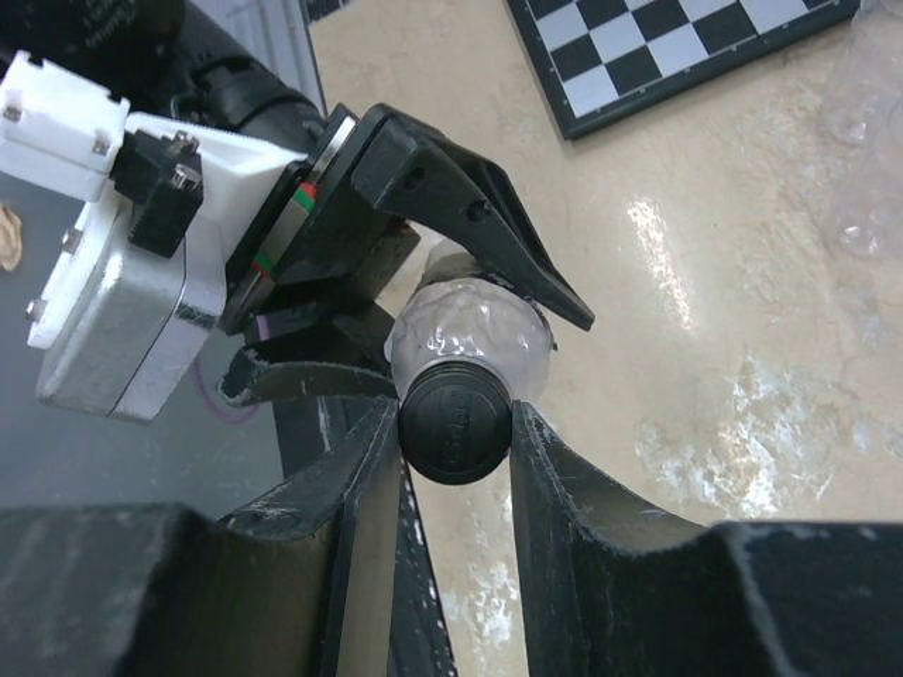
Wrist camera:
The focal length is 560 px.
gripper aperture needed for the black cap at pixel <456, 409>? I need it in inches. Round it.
1 in
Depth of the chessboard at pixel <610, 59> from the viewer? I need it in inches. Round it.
17 in
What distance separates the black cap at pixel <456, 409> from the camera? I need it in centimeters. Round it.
14 cm
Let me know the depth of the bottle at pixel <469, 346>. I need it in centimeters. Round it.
16 cm
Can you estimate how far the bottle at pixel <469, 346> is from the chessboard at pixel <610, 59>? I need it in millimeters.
383 mm
